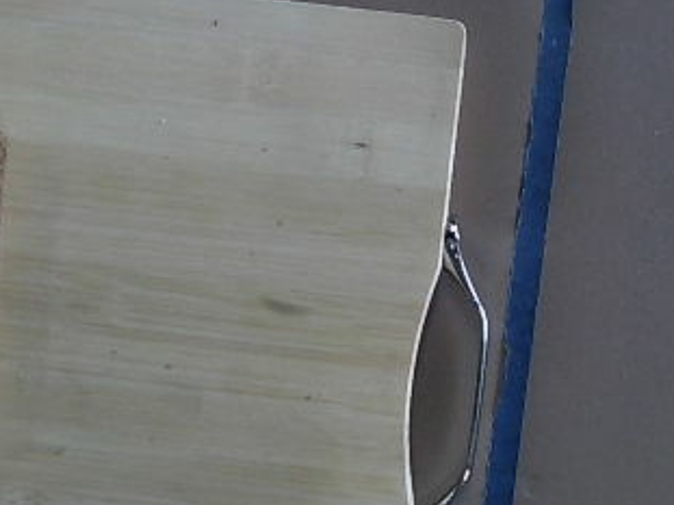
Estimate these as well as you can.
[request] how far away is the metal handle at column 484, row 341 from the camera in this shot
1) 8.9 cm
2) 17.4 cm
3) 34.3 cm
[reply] 3) 34.3 cm
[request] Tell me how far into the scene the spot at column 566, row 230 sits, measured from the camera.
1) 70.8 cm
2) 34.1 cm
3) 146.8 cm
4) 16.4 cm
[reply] 2) 34.1 cm
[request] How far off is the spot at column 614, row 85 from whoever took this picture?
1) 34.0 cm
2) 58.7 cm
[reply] 1) 34.0 cm
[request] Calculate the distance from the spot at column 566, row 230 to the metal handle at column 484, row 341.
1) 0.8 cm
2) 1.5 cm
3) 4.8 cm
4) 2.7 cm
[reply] 3) 4.8 cm
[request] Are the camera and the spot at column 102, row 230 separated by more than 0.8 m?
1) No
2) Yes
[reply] 1) No
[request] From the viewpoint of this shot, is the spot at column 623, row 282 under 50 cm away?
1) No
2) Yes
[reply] 2) Yes
